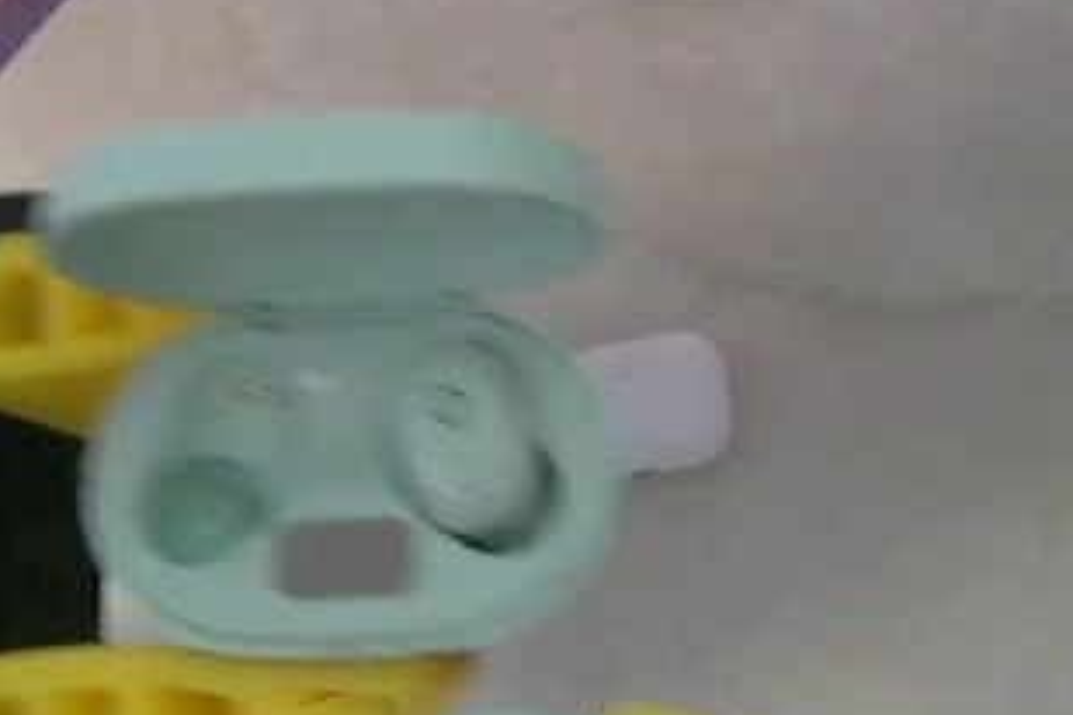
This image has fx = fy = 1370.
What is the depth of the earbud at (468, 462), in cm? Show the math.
Physical size ≈ 2.1 cm
Endpoints: (438, 357), (493, 547)
Apparent size = sqrt((493 - 438)^2 + (547 - 357)^2) = 198 px
Depth = focal length * physical size / apparent size = 1370 * 2.1 / 198 = 14.5 cm
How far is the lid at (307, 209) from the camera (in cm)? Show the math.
Physical size ≈ 5.5 cm
Endpoints: (39, 209), (599, 209)
Apparent size = 599 - 39 = 560 px
Depth = focal length * physical size / apparent size = 1370 * 5.5 / 560 = 13.5 cm
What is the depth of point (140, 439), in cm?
15.4
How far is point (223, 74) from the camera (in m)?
0.604
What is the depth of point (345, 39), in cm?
58.6
